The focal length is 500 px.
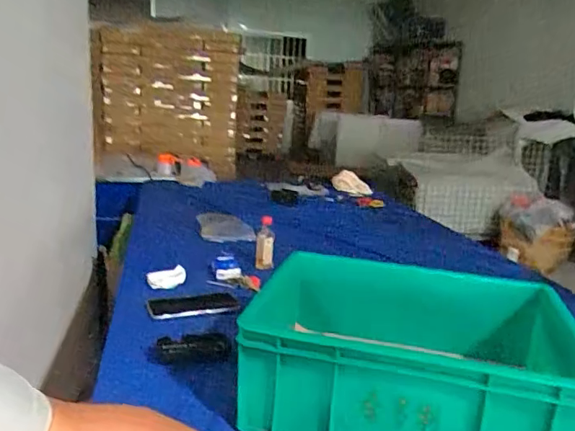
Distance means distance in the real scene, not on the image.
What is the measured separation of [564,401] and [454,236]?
122.6 cm

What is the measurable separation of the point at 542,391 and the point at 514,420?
46 mm

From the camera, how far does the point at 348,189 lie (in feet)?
6.68

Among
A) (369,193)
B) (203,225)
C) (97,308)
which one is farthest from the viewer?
(369,193)

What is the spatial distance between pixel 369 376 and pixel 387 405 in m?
0.04

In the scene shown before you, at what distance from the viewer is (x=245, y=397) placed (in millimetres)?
604

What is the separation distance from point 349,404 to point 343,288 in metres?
0.23

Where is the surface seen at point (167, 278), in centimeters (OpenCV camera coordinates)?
(-24.0, 12.6, 100.6)

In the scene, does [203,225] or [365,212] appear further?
[365,212]

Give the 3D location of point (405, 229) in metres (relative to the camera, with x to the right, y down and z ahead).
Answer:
(0.403, 0.048, 1.709)

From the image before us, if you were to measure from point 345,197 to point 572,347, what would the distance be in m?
1.28

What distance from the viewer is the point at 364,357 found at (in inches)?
21.30

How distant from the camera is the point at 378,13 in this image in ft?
4.61

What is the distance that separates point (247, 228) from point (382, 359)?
83.2 centimetres

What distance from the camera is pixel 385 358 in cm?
53.7

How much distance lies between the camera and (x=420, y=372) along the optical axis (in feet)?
1.75

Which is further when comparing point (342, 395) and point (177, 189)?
point (177, 189)

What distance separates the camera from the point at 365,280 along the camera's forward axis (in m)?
0.78

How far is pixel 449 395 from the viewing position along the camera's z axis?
1.748ft

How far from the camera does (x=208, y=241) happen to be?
1.34 metres

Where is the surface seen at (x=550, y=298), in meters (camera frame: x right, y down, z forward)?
(0.378, 0.120, 0.721)

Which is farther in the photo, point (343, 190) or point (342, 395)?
point (343, 190)

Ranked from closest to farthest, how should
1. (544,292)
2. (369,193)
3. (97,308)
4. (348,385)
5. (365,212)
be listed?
(348,385) < (544,292) < (97,308) < (365,212) < (369,193)
